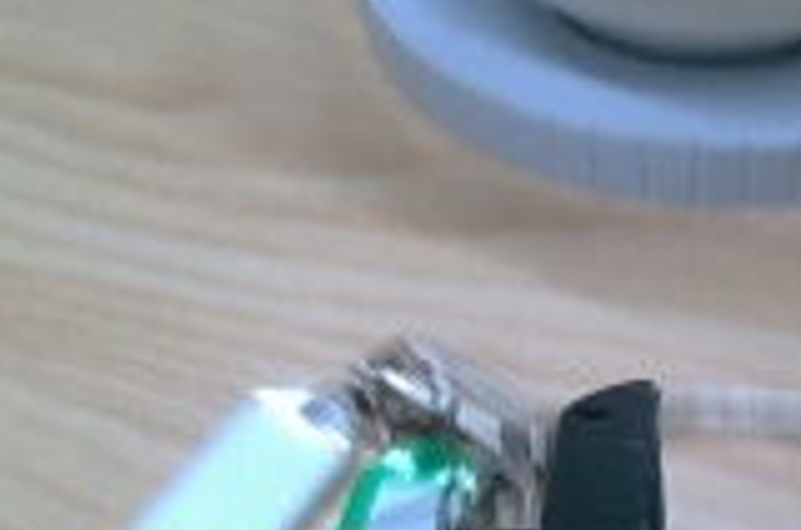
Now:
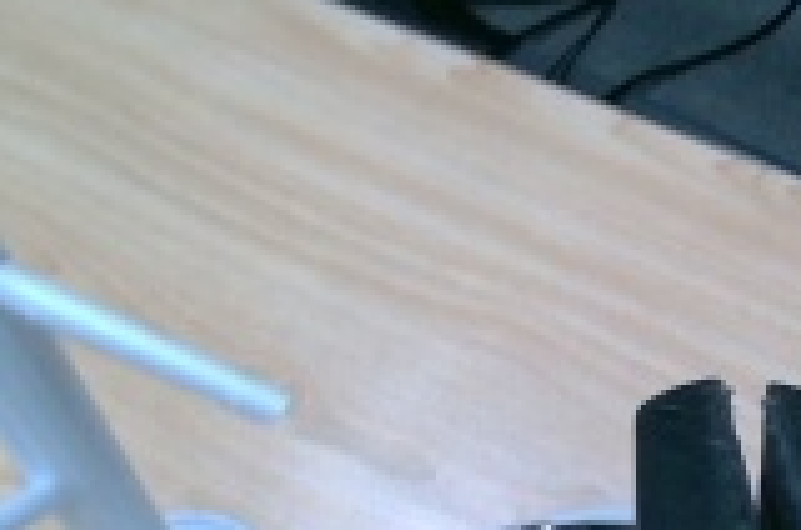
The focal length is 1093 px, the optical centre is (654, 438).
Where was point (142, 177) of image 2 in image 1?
out of view
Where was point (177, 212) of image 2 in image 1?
out of view
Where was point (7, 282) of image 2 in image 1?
out of view
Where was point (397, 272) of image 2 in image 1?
out of view
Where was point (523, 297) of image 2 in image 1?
out of view
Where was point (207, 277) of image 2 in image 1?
out of view
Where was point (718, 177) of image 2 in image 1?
out of view
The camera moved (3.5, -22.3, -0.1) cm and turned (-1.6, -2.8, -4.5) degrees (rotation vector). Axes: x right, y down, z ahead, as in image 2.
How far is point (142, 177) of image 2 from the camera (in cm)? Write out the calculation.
Same point in image 1: out of view, so can't triangulate
Depth by eye ≈ 40.3 cm
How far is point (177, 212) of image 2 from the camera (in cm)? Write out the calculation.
Same point in image 1: out of view, so can't triangulate
Depth by eye ≈ 39.2 cm
